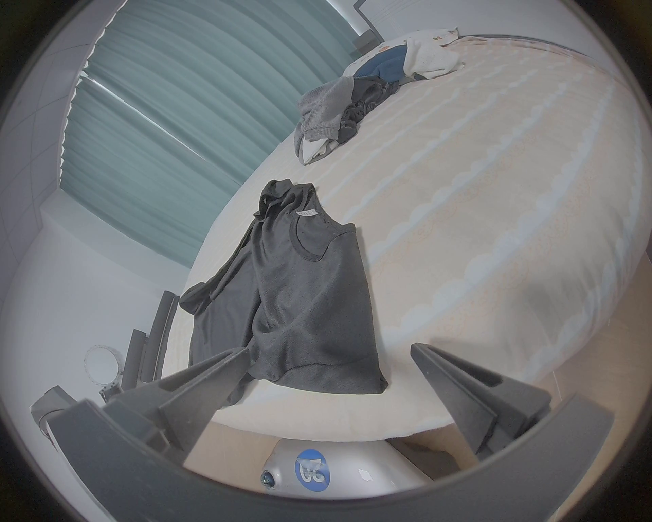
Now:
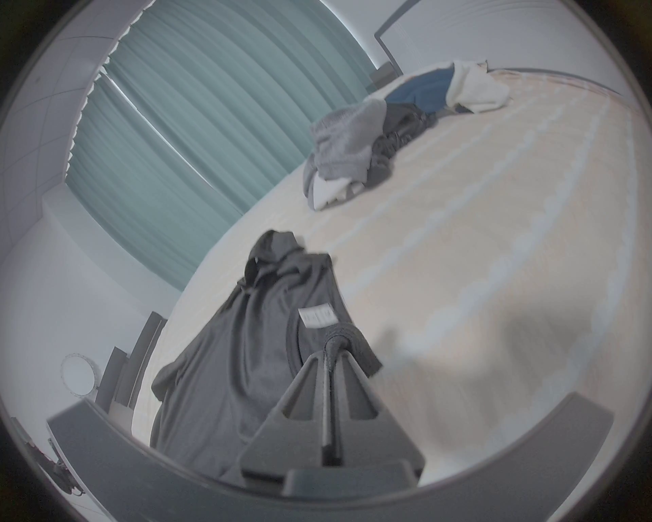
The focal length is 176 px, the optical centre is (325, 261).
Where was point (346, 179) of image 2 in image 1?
[324, 139]
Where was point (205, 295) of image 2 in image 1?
[220, 249]
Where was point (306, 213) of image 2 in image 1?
[298, 168]
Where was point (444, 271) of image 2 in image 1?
[371, 177]
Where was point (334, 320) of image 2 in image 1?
[317, 214]
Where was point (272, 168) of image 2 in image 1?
[265, 139]
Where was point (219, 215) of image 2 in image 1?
[218, 188]
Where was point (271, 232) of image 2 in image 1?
[274, 182]
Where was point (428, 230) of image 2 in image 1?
[368, 161]
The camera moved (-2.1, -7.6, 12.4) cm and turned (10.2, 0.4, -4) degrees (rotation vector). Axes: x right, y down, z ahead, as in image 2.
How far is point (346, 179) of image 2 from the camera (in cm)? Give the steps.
In image 1: (324, 139)
Lens distortion: too large to triangulate
Estimated depth ~ 24.5 cm
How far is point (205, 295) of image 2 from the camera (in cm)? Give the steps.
In image 1: (220, 249)
Lens distortion: too large to triangulate
Estimated depth ~ 50.6 cm
